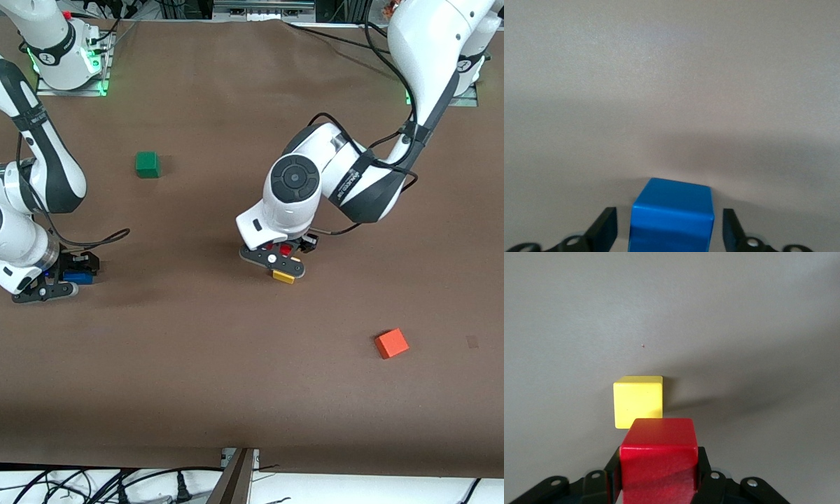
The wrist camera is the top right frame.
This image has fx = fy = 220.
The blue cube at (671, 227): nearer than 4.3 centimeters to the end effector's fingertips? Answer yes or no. Yes
